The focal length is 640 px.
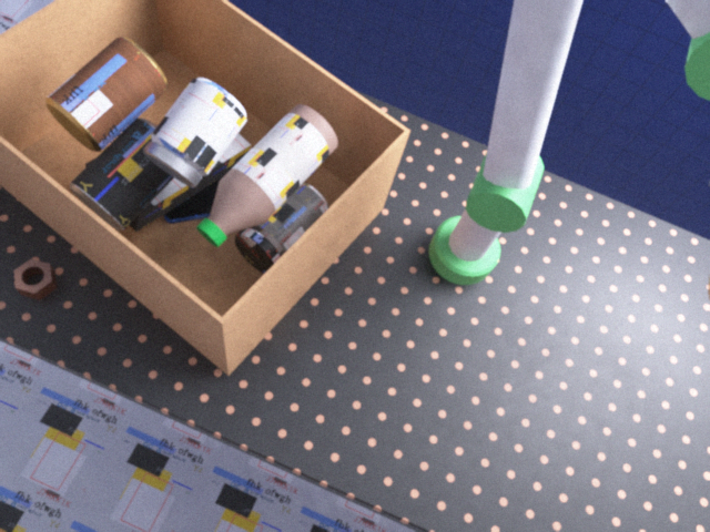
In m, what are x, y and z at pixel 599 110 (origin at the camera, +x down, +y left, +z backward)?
(-0.290, -0.454, -1.191)

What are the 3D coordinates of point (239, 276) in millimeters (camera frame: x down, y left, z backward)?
(13, 142, -785)

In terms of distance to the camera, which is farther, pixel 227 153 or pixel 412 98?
pixel 412 98

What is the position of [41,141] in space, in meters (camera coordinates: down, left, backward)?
(-0.161, 0.404, -0.827)

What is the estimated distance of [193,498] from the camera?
1439 mm

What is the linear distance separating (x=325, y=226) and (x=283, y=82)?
0.230 metres

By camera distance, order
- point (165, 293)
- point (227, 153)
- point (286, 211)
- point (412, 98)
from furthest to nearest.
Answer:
point (412, 98), point (227, 153), point (286, 211), point (165, 293)

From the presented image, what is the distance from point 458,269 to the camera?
0.797 meters

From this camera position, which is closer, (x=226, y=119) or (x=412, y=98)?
(x=226, y=119)

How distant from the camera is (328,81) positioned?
732 mm

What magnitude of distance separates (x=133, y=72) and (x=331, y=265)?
318 mm

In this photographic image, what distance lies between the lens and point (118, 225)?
0.695 m

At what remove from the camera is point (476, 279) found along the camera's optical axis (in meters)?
0.813

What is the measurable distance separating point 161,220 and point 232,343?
0.233 m

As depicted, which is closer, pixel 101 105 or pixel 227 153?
pixel 101 105

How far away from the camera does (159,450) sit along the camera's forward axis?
1472mm

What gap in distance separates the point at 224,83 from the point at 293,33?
510 mm

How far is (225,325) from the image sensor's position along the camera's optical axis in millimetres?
594

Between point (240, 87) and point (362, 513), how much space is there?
1032mm

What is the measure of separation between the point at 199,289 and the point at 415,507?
0.352m

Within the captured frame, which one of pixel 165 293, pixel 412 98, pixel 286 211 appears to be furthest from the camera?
pixel 412 98

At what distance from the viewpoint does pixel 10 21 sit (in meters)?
1.941

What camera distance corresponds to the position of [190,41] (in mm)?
861
